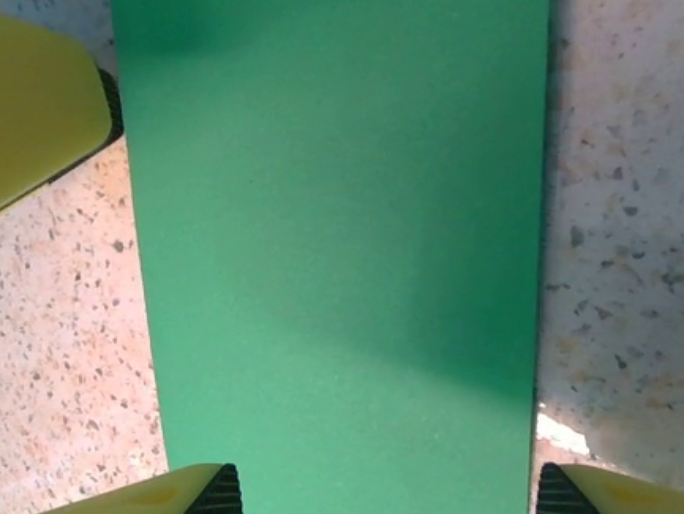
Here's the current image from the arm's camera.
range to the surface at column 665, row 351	9 centimeters
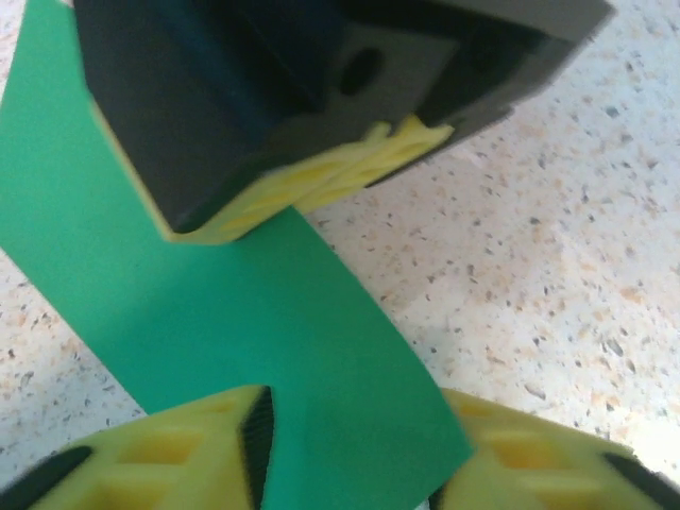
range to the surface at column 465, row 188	14 centimeters
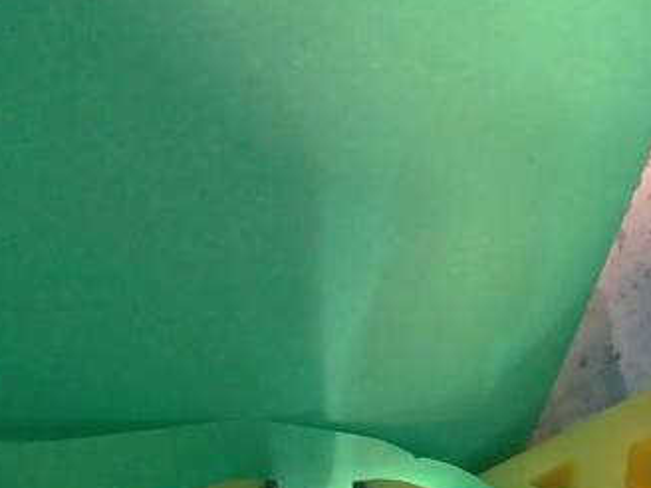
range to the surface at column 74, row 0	6 centimeters
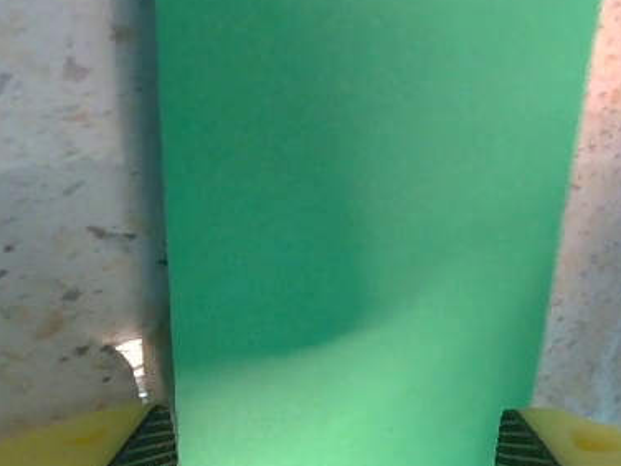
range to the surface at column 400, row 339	12 centimeters
